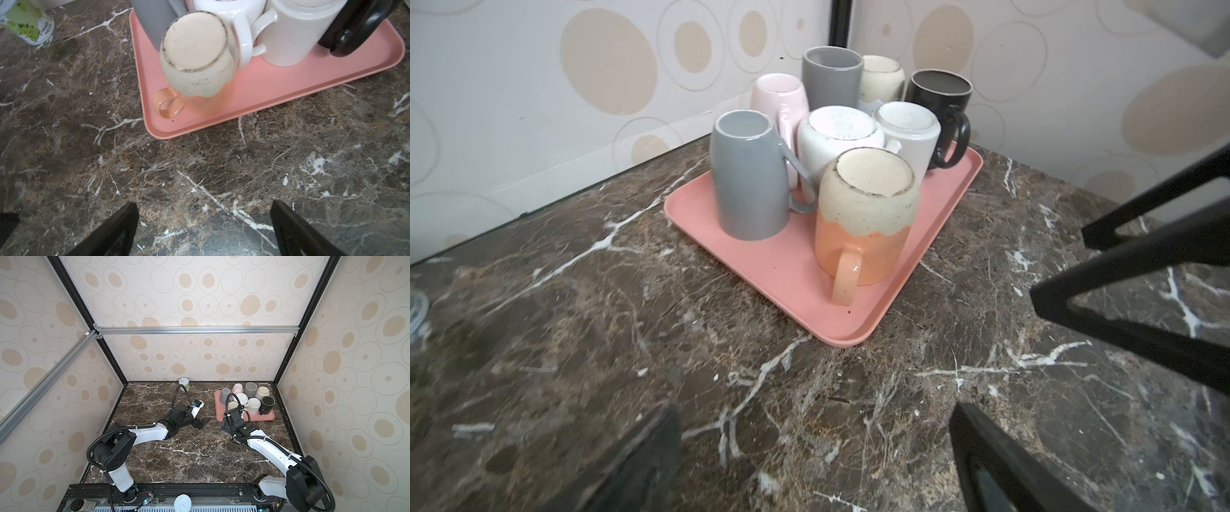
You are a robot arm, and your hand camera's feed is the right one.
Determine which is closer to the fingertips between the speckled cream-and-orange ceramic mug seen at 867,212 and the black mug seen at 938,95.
The speckled cream-and-orange ceramic mug
